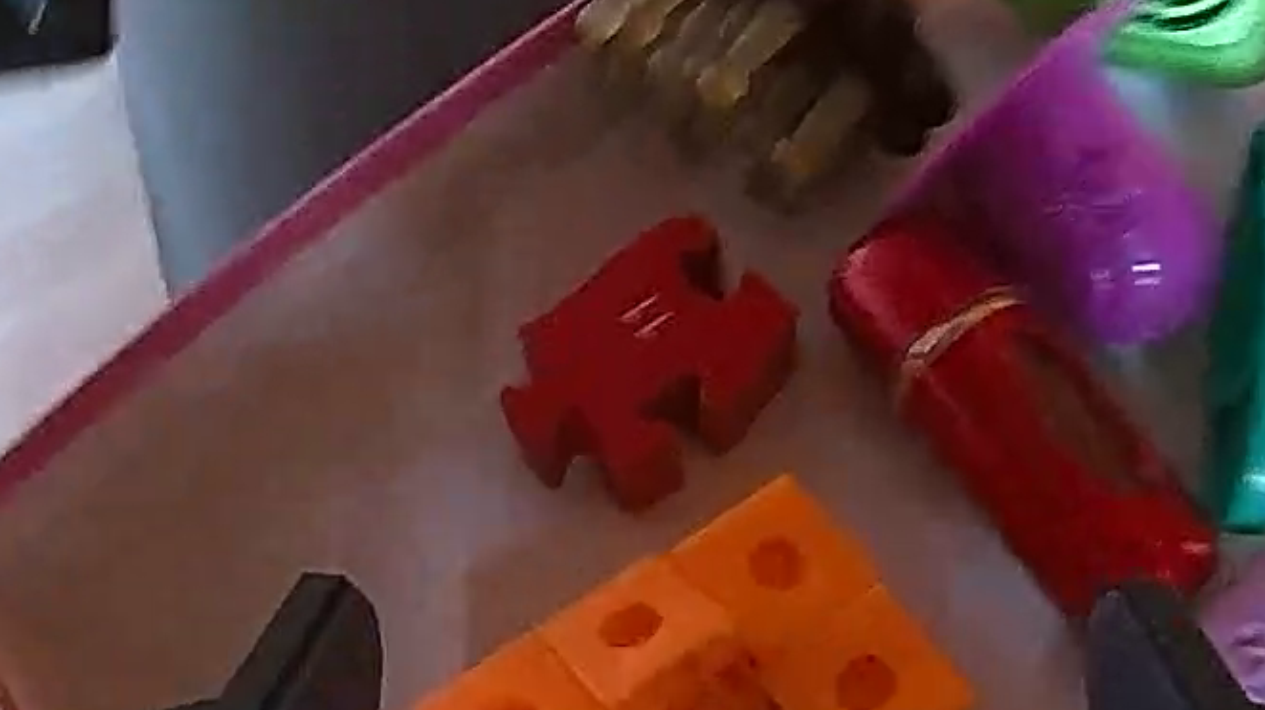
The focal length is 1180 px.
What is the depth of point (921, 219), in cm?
17.9
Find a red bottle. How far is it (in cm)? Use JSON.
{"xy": [996, 387], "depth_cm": 15.9}
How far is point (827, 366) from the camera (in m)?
0.189
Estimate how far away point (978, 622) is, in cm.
16.1
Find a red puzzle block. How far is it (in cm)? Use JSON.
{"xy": [655, 345], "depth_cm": 17.9}
